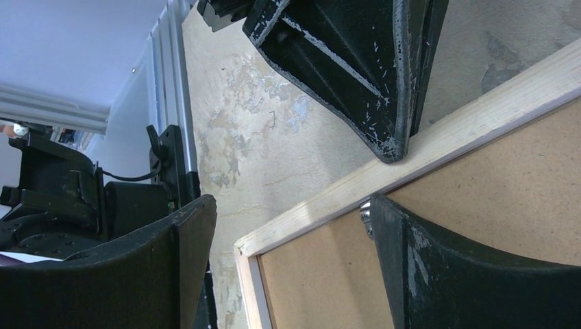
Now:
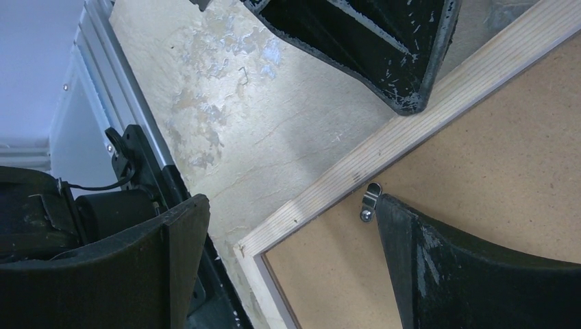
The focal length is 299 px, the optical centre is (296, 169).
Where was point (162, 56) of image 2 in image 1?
[213, 73]
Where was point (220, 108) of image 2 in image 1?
[246, 140]
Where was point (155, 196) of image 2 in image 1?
[173, 197]
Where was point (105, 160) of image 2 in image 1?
[146, 147]
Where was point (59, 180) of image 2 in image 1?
[95, 165]
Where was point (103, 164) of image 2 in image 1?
[143, 148]
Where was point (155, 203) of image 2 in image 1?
[172, 204]
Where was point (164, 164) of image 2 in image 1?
[189, 169]
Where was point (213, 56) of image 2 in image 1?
[252, 91]
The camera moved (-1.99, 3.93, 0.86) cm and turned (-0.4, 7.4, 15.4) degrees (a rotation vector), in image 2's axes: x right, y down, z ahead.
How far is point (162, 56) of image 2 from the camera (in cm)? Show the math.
Match in image 1: (213, 73)
Lens distortion: small
With the camera's turn undone = (213, 73) rotated by (0.4, -7.4, -15.4) degrees = (145, 98)
Disparity in y = 98 - 56 = 42 px
Pixels from centre = 98 - 169 = -71 px
Depth = (focal length · move down - pixels from centre · move ahead) / disparity = (299 · 3.93 - (-71) · 0.86) / 42 = (1175.07 - (-61.06)) / 42 = 1236.13 / 42 = 29.4 cm
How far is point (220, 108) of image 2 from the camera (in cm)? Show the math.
Match in image 1: (246, 140)
Lens distortion: small
With the camera's turn undone = (246, 140) rotated by (0.4, -7.4, -15.4) degrees = (199, 157)
Disparity in y = 157 - 108 = 49 px
Pixels from centre = 157 - 169 = -12 px
Depth = (focal length · move down - pixels from centre · move ahead) / disparity = (299 · 3.93 - (-12) · 0.86) / 49 = (1175.07 - (-10.32)) / 49 = 1185.39 / 49 = 24.2 cm
